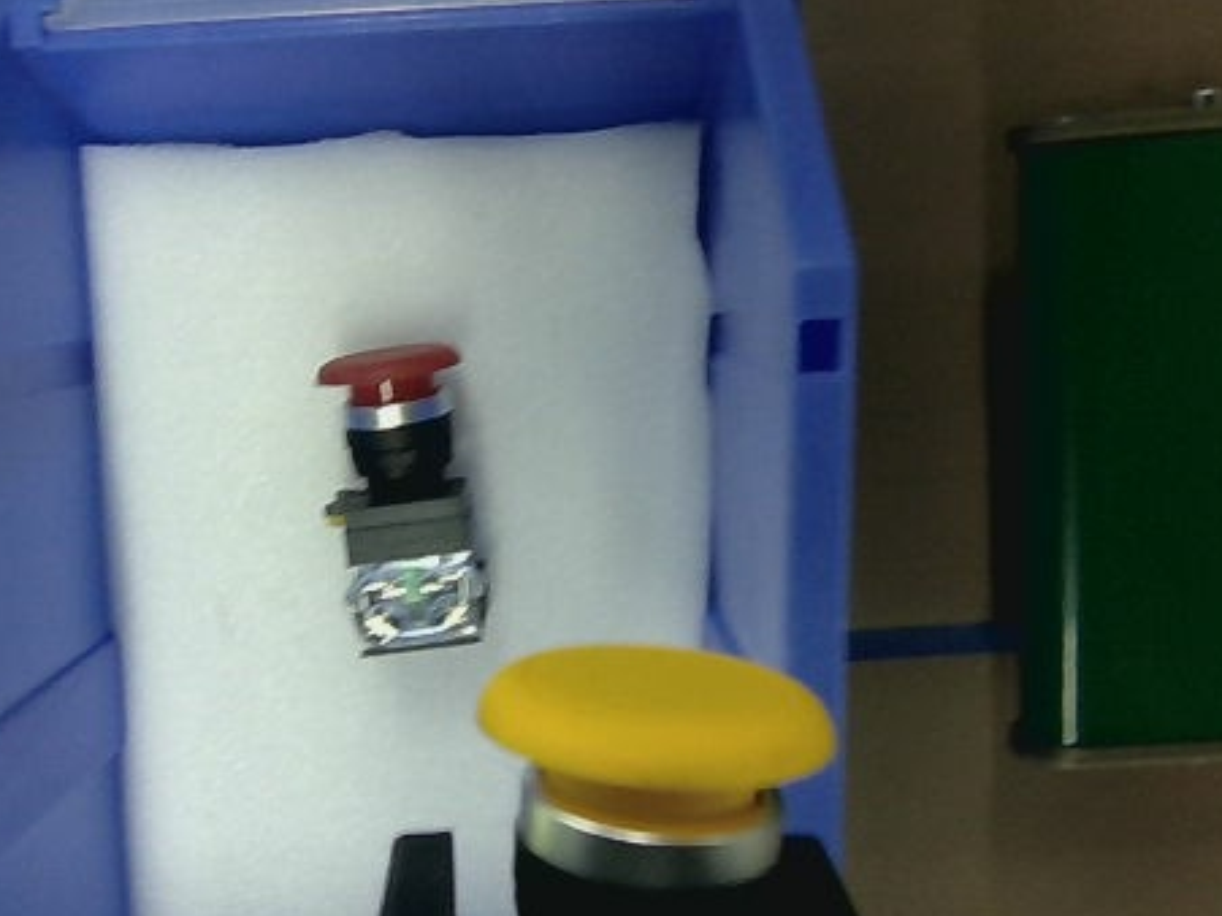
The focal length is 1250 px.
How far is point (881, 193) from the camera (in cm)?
37.1
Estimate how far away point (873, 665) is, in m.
0.383
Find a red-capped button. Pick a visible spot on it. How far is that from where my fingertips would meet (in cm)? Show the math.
Where the fingertips would meet: pixel (624, 904), depth ~ 16.0 cm
Red-capped button: pixel (386, 375), depth ~ 32.7 cm
Ahead = object depth - fingertip depth = 32.7 - 16.0 = 16.7 cm
Right of the fingertips ~ -5.0 cm
Down from the fingertips ~ -7.7 cm
Straight-line distance = sqrt(ahead**2 + right**2 + down**2) = sqrt(16.7**2 + (-5.0)**2 + (-7.7)**2) = 19.1 cm
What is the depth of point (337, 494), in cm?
34.0
